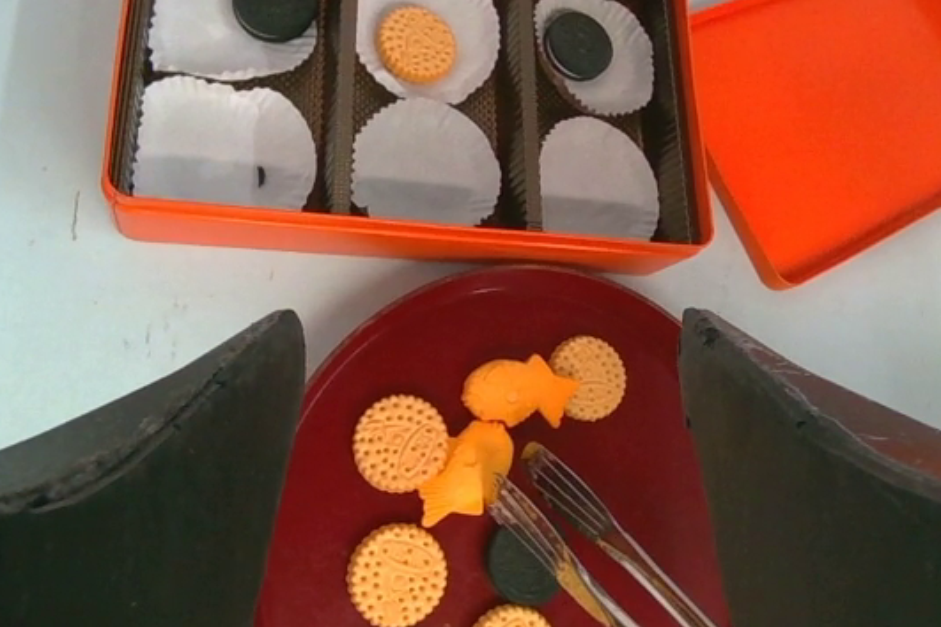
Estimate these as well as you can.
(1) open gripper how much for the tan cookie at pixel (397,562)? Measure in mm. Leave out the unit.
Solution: 48
